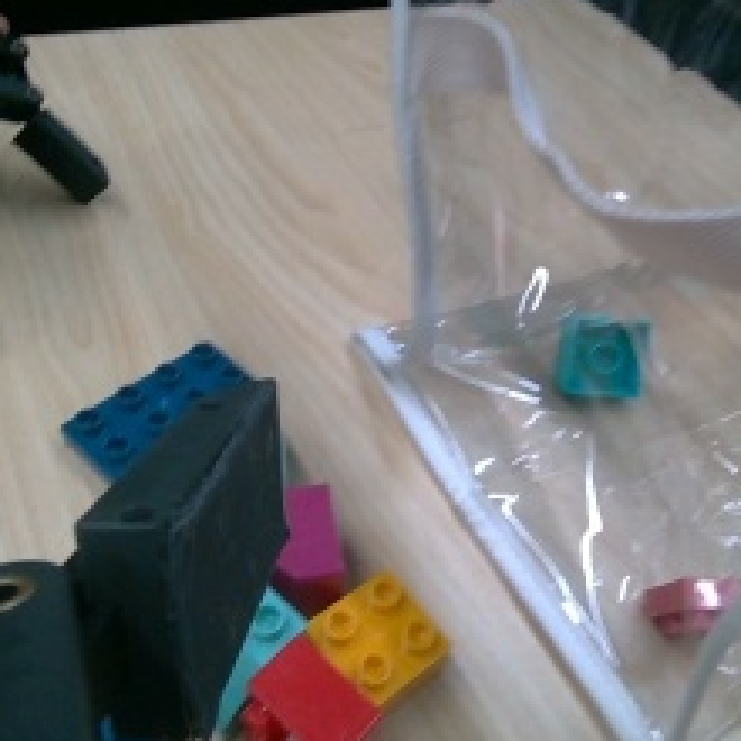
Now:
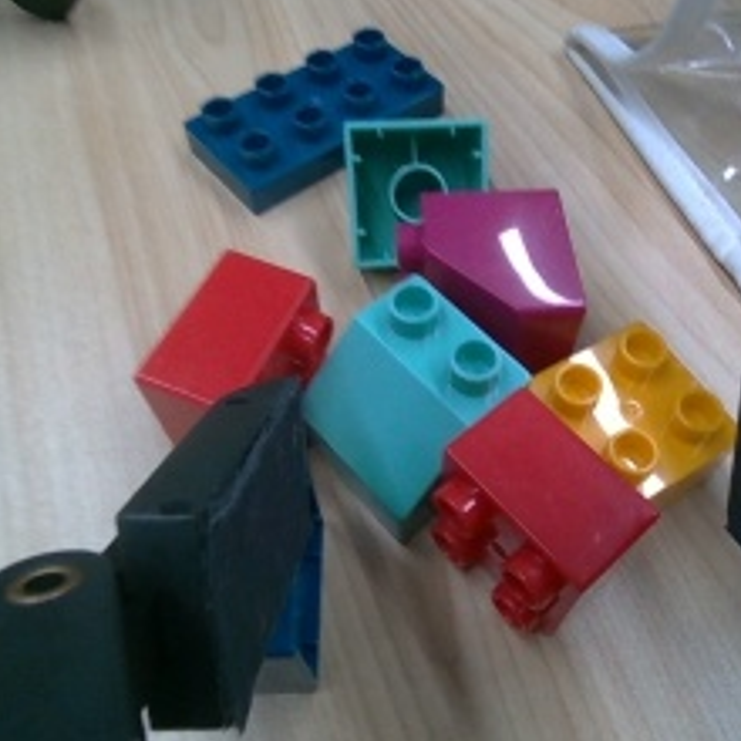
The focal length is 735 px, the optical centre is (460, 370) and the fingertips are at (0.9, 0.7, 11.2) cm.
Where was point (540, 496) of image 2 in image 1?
[308, 710]
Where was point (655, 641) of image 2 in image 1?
out of view
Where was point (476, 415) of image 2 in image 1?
[268, 657]
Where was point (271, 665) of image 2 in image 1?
out of view
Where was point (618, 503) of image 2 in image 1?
[359, 708]
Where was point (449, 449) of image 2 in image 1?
[251, 682]
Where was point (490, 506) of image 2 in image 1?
[275, 720]
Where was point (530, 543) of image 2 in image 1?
out of view
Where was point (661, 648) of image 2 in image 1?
out of view
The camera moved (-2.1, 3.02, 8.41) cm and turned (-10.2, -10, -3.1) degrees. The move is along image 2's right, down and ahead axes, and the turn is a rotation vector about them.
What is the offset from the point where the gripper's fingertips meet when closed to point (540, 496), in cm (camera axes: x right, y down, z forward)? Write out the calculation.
In image 1: (308, 710)
Lens distortion: small
Corrected for the turn = (308, 710) rotated by (10.2, 10, 3.1) degrees = (431, 552)
Disparity in x = 431 − 540 = -109 px
Pixels from centre = 431 − 460 = -29 px
Depth = (focal length × move right − pixels from centre × move ahead) ÷ disparity = (735 × (-2.1) − (-29) × 8.41) ÷ (-109) = (-1543.5 − (-243.89)) ÷ (-109) = -1299.61 ÷ (-109) = 11.9 cm
Right of the camera = (x − centre x) × depth ÷ focal length = (540 − 460) × 11.9 ÷ 735 = 1.3 cm
Down from the camera = (y − centre y) × depth ÷ focal length = (496 − 370) × 11.9 ÷ 735 = 2.0 cm
From the fingertips = (right, down, depth) − fingertips = (1.3, 2.0, 11.9) − (0.9, 0.7, 11.2) = (0.4, 1.3, 0.7) cm
Between the fingers? maybe
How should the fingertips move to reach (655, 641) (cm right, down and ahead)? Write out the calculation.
In image 1: out of view, so can't triangulate
Depth by eye ≈ 13.6 cm
Right of the camera = (x − centre x) × depth ÷ focal length = (655 − 460) × 13.6 ÷ 735 = 3.6 cm
Down from the camera = (y − centre y) × depth ÷ focal length = (641 − 370) × 13.6 ÷ 735 = 5.0 cm
From the fingertips = (right, down, depth) − fingertips = (3.6, 5.0, 13.6) − (0.9, 0.7, 11.2) = (2.7, 4.3, 2.4) cm
Between the fingers? no
